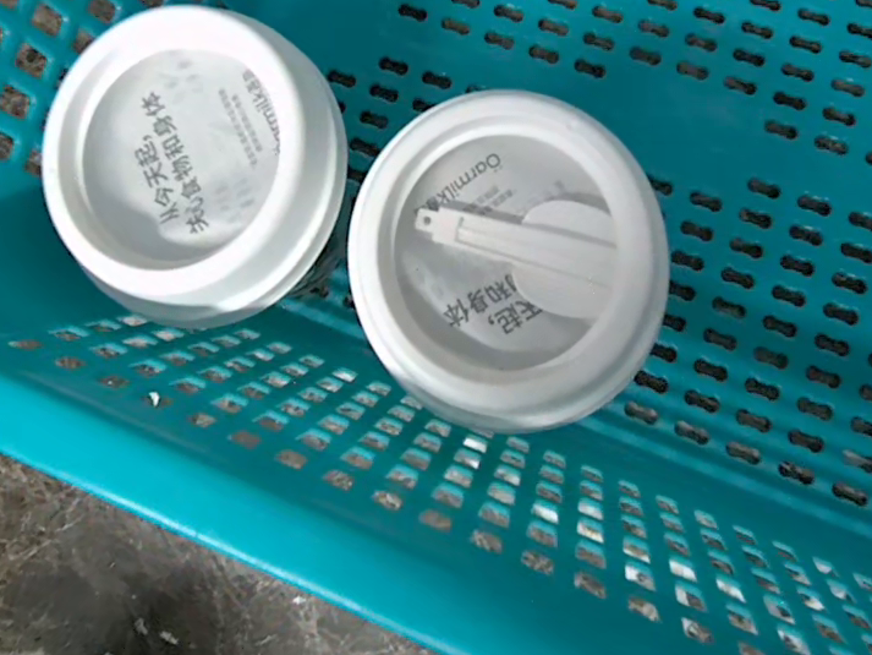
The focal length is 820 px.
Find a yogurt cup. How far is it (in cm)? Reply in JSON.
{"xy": [505, 234], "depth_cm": 18.5}
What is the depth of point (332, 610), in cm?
24.6
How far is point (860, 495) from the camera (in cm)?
23.5
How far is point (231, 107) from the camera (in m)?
0.199
